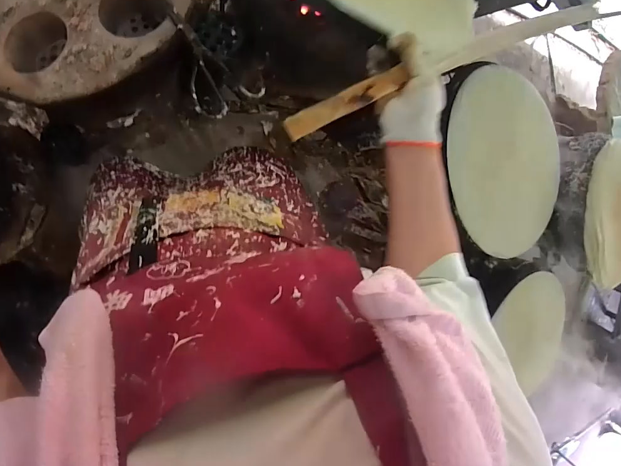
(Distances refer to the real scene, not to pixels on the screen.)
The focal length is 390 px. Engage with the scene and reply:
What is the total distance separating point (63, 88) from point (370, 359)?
1.684 feet

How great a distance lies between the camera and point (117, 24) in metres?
0.589

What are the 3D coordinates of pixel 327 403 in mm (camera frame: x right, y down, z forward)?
(13, 101, 215)

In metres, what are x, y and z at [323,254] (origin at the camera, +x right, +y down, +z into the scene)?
(0.010, 0.017, 0.303)

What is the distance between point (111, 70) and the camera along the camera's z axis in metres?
0.452

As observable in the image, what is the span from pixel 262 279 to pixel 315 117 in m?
0.262

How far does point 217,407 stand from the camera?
197 mm

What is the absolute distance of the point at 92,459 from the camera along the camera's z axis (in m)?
0.149

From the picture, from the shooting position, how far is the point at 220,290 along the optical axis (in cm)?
24.8

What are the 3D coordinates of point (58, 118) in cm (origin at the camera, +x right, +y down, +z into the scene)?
(-56.4, -28.8, 72.7)

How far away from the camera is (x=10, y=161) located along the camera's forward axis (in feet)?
1.830

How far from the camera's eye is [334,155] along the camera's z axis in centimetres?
107.7

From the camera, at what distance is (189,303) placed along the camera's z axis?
0.252 meters

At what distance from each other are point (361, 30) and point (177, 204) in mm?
403

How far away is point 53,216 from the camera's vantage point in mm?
976
